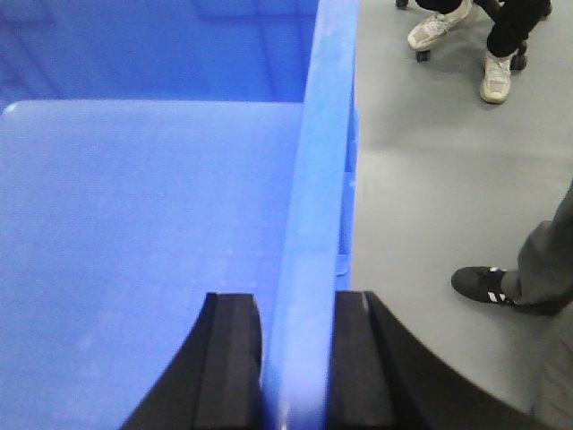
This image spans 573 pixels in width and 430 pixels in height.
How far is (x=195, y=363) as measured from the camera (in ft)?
0.273

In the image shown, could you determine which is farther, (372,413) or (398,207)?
(398,207)

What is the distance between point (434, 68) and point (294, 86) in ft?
5.508

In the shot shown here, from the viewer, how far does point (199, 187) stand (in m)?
0.316

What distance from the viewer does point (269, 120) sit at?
32.8 centimetres

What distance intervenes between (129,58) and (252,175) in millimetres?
129

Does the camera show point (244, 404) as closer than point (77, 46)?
Yes

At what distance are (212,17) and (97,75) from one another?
0.101m

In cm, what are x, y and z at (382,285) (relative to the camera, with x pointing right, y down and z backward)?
(28.8, 25.1, -131.2)

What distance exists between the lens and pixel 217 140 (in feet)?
1.095

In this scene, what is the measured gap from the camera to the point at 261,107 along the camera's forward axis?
0.325m

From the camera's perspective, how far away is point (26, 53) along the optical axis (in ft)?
1.156

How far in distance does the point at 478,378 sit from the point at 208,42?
119.5cm

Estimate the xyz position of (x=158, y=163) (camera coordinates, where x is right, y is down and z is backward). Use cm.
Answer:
(-9.6, -2.8, -33.5)

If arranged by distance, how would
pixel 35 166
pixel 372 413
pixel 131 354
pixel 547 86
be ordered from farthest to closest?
pixel 547 86 → pixel 35 166 → pixel 131 354 → pixel 372 413

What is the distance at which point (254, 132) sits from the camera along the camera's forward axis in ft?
1.092

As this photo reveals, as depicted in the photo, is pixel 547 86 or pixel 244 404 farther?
pixel 547 86

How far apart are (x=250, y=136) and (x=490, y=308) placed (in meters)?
1.133

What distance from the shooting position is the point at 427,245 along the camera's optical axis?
123.7 centimetres

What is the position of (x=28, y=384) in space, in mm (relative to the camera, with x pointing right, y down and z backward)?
(-159, 115, -278)

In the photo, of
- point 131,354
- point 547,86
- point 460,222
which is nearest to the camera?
point 131,354

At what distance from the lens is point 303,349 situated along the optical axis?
105mm
